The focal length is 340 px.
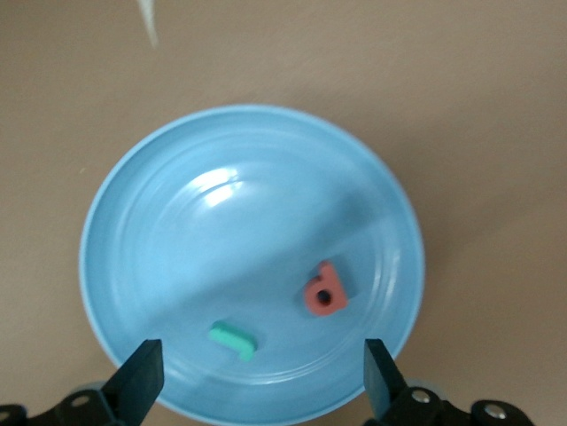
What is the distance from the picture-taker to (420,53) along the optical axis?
0.654ft

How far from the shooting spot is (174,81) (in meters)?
0.199

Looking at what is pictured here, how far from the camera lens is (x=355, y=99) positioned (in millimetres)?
203

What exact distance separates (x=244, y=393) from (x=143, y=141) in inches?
6.64

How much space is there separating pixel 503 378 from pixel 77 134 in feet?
1.066

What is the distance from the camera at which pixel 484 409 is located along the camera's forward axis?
3.82 inches

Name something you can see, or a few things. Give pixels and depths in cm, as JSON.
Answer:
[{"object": "red letter", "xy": [325, 294], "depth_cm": 21.8}, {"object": "teal hook letter", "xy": [235, 337], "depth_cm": 22.1}]

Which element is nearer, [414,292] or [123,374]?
[123,374]

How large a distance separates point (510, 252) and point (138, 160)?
23.7 cm

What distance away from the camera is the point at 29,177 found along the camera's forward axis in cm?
20.7

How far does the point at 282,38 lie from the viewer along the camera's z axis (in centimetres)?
19.6

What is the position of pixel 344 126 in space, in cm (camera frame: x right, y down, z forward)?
(3.5, -5.4, 20.6)

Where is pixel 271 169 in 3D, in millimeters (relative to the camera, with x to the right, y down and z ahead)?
(-9, -28, 204)

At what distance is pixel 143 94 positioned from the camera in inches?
7.86

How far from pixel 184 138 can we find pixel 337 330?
0.152 m

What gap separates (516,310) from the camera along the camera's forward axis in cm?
23.1

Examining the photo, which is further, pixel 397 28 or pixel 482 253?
pixel 482 253
